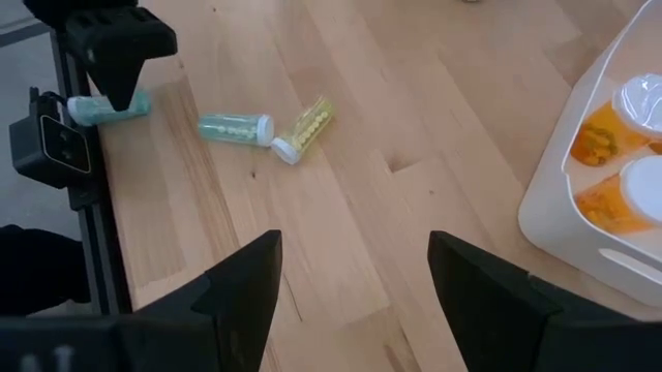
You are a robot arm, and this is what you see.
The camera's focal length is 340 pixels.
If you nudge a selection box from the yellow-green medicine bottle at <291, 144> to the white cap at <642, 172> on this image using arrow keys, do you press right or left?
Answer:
right
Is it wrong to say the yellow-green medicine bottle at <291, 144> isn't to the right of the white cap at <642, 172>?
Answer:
no
